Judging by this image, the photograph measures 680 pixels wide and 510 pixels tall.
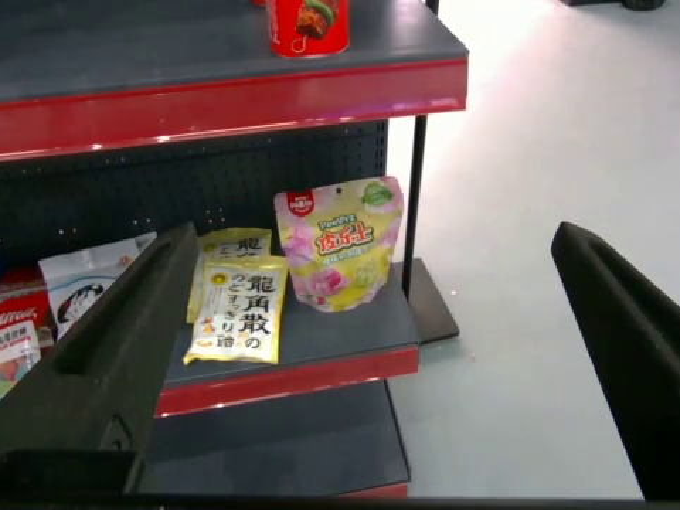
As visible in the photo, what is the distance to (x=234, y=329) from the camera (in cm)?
66.5

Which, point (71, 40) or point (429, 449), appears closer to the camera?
point (71, 40)

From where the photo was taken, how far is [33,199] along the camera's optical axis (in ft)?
2.377

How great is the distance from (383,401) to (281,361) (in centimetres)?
46.1

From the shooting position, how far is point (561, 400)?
46.60 inches

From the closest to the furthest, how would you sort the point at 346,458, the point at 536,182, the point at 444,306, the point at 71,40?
the point at 71,40 < the point at 346,458 < the point at 444,306 < the point at 536,182

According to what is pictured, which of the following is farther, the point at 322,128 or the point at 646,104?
the point at 646,104

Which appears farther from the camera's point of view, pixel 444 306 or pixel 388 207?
pixel 444 306

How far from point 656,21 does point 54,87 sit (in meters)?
3.323

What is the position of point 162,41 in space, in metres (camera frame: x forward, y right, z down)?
(0.398, -0.151, -0.182)

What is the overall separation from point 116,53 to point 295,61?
155 mm

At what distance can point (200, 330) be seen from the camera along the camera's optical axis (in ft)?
2.179

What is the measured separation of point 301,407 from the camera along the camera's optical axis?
3.368 ft

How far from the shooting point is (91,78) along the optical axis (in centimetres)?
34.1

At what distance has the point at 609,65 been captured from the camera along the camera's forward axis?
234.3 centimetres

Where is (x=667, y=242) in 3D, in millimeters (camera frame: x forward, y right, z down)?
(1609, 1128, -41)

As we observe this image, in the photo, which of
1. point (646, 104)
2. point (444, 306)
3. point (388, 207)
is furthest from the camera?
point (646, 104)

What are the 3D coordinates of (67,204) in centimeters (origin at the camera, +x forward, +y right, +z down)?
(74.3, -43.2, -8.0)

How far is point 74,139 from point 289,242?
32.0cm

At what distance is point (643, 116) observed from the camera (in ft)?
6.755

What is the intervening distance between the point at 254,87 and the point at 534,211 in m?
1.547

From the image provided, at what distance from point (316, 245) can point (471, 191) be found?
124.8cm

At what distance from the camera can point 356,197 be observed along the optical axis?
1.996 ft
